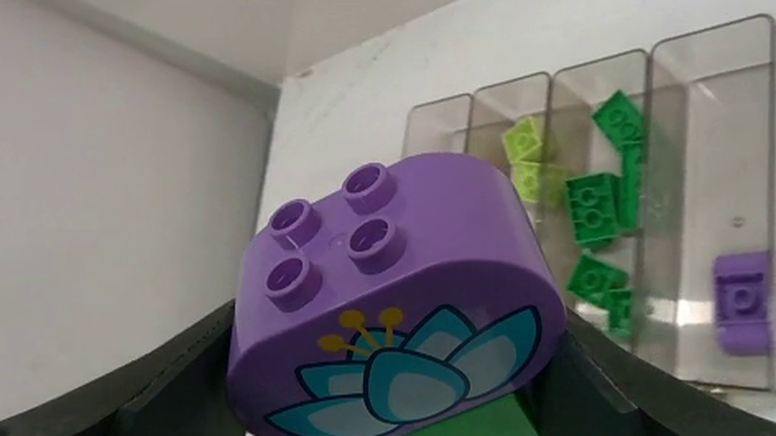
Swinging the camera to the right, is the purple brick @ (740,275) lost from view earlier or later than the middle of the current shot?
Later.
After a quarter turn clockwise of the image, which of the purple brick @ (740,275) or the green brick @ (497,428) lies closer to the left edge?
The green brick.
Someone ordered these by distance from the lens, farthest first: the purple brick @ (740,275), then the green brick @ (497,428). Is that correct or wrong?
Correct.
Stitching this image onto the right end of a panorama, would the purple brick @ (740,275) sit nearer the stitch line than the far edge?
No.
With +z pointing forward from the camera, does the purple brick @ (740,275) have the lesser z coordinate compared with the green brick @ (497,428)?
No.
